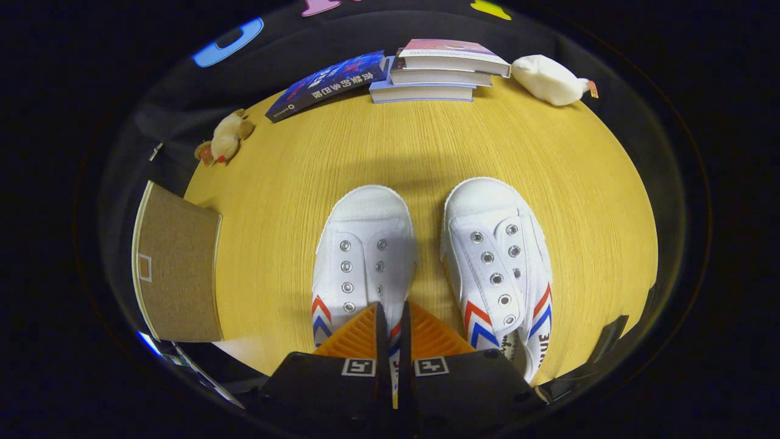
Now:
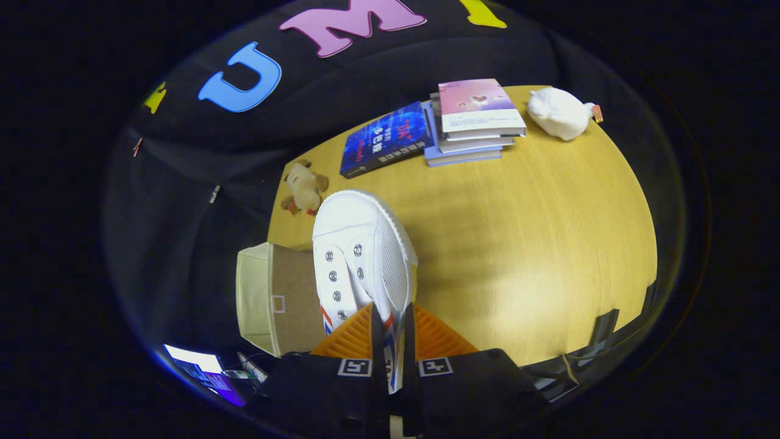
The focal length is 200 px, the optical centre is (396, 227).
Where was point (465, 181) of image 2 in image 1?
[418, 118]
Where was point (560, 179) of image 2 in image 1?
[551, 136]
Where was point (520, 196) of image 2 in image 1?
[497, 140]
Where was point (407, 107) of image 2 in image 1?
[367, 54]
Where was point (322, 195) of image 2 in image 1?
[241, 144]
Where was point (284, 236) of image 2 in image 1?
[195, 190]
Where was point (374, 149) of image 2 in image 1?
[311, 85]
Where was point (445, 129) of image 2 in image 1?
[402, 55]
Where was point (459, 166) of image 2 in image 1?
[412, 104]
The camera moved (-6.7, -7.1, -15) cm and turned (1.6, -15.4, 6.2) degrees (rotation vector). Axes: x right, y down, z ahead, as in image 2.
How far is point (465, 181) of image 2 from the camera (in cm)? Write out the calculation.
Same point in image 1: (418, 118)
Lens distortion: too large to triangulate
Estimated depth ≈ 38.8 cm
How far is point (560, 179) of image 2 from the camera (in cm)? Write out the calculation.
Same point in image 1: (551, 136)
Lens distortion: too large to triangulate
Estimated depth ≈ 28.8 cm
